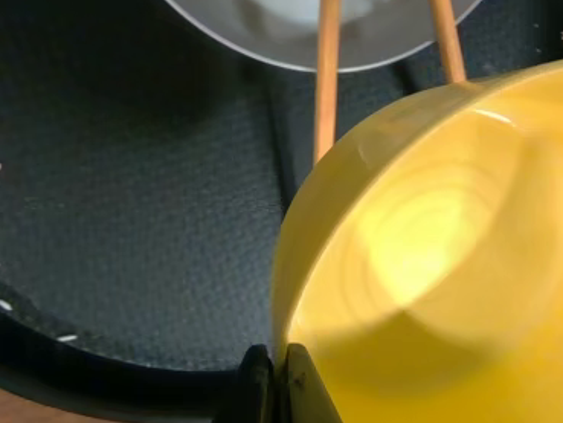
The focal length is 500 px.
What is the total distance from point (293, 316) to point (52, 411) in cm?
18.1

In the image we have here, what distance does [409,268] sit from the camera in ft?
0.468

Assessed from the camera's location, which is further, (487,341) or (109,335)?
(109,335)

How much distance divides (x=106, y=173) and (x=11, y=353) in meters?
0.077

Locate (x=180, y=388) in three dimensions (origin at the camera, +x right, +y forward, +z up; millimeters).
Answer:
(-46, 227, -80)

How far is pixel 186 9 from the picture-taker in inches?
6.41

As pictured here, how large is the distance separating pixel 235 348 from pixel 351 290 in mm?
120

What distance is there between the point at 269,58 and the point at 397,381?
4.55 inches

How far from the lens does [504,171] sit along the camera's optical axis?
0.448 feet

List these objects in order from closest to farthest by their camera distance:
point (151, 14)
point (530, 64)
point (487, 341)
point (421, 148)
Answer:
point (421, 148), point (487, 341), point (151, 14), point (530, 64)

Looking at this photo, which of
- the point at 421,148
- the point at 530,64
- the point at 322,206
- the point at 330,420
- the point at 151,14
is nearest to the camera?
the point at 330,420

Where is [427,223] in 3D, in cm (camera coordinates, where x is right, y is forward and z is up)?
(4.1, 13.8, -0.3)

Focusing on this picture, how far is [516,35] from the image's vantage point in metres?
0.242

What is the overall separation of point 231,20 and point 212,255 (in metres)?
0.099

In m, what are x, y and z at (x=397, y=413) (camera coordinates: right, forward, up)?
(0.033, 0.143, -0.058)

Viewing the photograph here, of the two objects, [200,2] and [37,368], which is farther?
[37,368]

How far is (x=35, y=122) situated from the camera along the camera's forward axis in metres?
0.176

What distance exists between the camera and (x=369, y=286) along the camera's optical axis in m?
0.140

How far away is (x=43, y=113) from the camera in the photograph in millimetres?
176

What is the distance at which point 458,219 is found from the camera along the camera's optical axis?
0.140m

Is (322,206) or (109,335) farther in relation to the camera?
(109,335)

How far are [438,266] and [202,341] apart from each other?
128 mm

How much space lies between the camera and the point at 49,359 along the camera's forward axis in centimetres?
20.0
